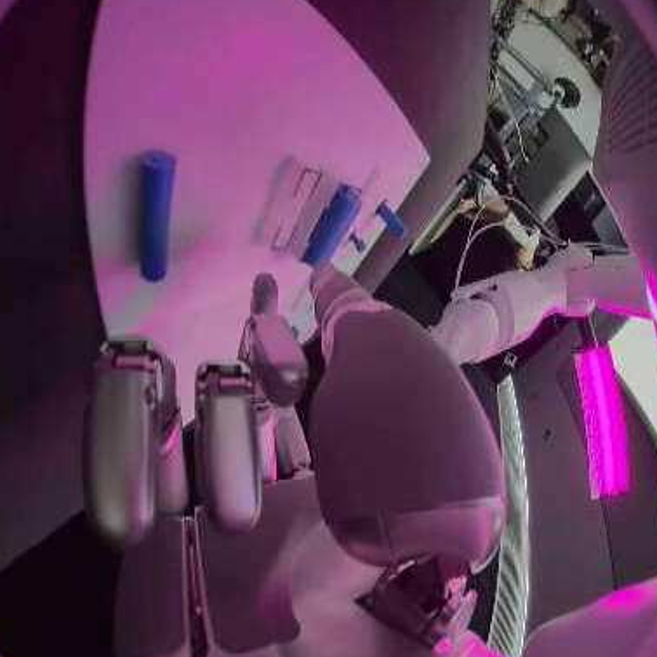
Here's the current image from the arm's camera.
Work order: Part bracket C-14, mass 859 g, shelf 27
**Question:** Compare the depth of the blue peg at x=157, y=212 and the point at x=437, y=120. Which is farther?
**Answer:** the point at x=437, y=120

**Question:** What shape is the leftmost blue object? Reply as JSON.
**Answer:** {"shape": "cylinder"}

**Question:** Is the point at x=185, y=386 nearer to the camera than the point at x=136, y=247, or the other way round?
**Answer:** the point at x=136, y=247

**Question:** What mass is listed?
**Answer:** 859 g

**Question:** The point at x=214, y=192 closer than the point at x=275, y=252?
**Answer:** yes

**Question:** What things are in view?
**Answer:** In view are a robot hand, a pale tabletop, several blue pieces, a robot arm, cables and a glowing pink light.

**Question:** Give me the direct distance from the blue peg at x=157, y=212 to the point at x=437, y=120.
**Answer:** roughly 32 centimetres

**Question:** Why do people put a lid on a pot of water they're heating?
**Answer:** A lid traps heat and steam, so the water boils sooner.

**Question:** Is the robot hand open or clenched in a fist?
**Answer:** The robot hand is open, with its fingers extended.

